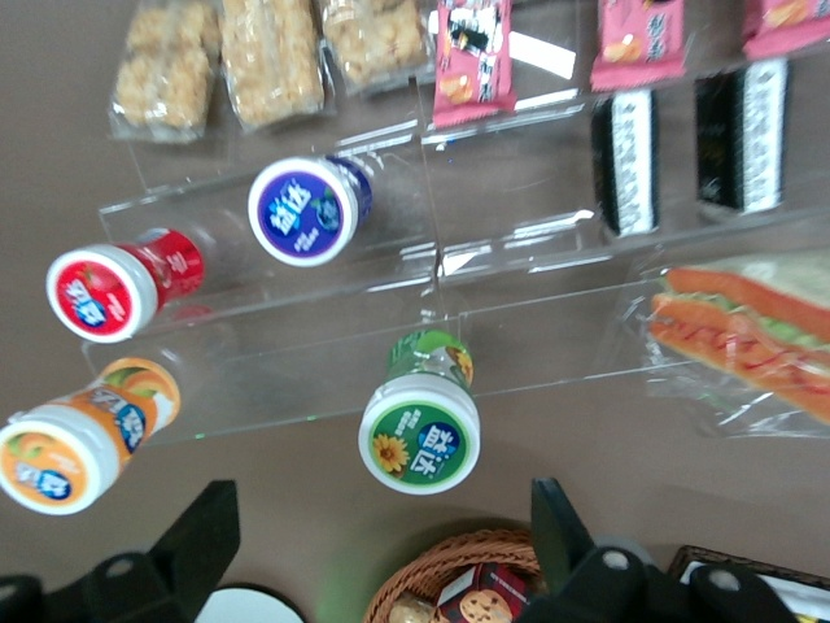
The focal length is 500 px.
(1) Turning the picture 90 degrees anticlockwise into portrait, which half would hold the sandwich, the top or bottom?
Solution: Top
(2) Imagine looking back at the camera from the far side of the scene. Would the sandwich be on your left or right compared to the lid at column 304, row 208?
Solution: Left
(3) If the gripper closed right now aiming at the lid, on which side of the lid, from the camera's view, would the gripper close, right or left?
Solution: Right
